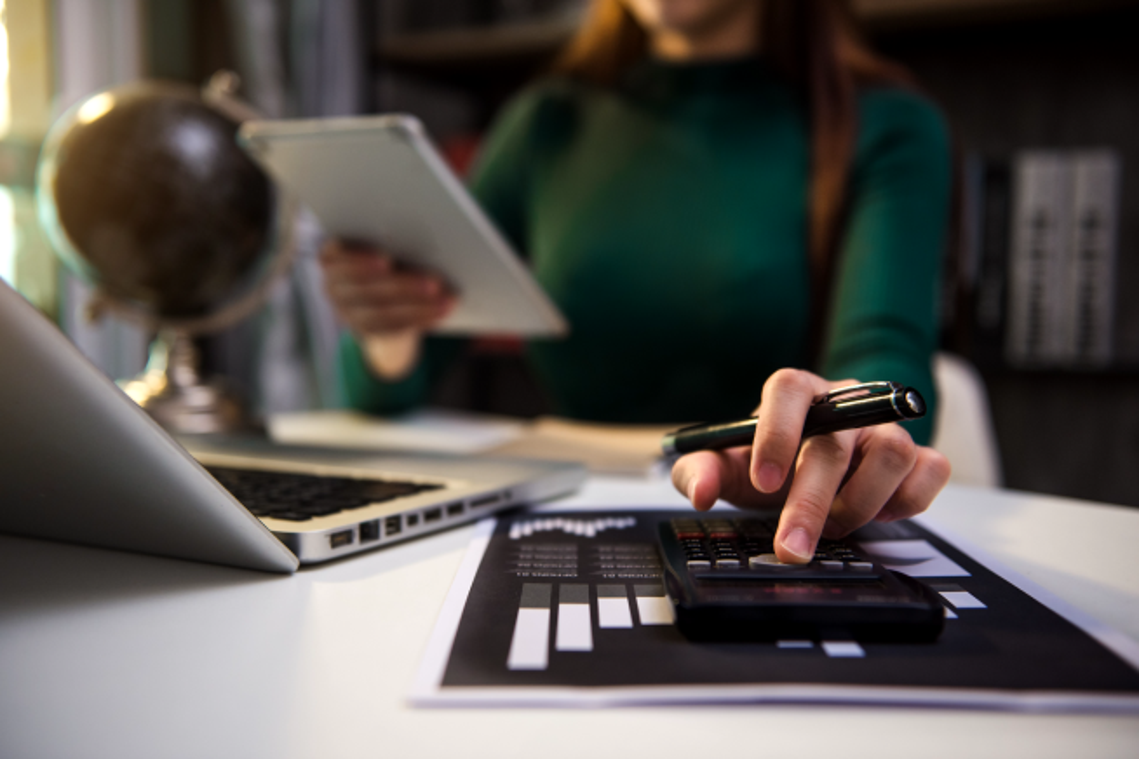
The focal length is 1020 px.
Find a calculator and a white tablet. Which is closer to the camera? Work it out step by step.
Calculator: at (781, 592), depth ≈ 36.2 cm
White tablet: at (404, 213), depth ≈ 67.6 cm
Comparison: 36.2 < 67.6
Closer to the camera: calculator
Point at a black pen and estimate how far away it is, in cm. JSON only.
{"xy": [817, 418], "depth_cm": 41.9}
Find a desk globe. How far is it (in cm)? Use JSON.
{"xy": [166, 230], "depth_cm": 72.6}
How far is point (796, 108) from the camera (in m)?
0.983
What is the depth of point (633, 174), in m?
1.005
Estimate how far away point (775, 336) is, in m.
0.952
